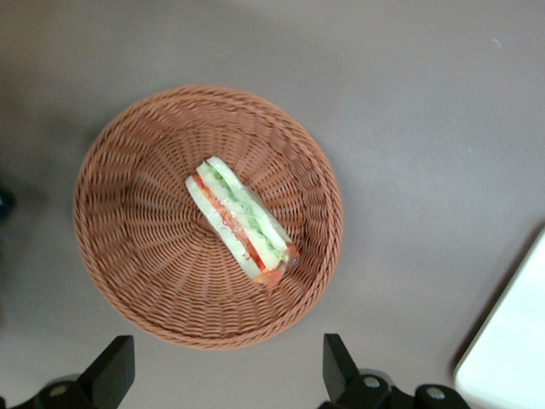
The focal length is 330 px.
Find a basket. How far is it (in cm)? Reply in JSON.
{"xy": [128, 256], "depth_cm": 39.9}
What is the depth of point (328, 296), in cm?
42.9
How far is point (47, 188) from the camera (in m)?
0.40
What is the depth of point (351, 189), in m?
0.40
